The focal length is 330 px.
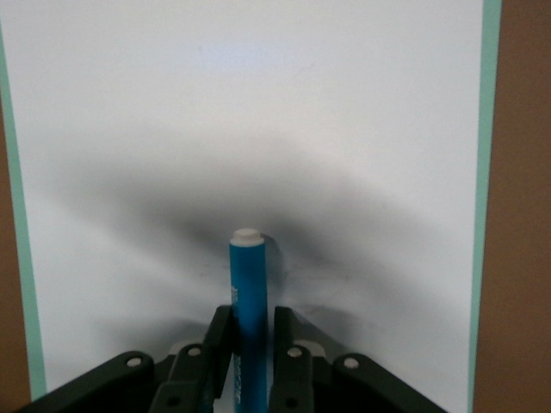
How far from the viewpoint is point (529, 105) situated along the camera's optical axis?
0.492ft

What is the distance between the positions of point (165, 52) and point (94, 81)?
3.5 cm

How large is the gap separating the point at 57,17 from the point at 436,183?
18.5cm

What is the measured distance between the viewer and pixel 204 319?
0.161m

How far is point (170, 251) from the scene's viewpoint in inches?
6.17

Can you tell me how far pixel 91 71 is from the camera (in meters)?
0.148

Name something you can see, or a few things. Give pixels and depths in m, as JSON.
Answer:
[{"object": "blue marker", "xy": [248, 293], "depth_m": 0.145}]

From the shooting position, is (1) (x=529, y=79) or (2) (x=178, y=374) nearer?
(2) (x=178, y=374)

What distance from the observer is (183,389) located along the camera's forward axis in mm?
92

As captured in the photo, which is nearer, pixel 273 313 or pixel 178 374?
pixel 178 374

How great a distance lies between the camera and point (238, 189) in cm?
15.3

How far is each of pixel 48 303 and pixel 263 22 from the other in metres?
0.166

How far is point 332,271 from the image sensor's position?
15.8cm

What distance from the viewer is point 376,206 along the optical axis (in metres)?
0.154

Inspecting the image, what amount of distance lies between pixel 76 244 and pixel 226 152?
0.277ft

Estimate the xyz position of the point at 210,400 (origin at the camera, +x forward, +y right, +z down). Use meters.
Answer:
(0.116, -0.024, 0.068)

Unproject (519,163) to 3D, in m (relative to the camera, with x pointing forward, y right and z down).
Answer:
(0.153, 0.112, -0.021)
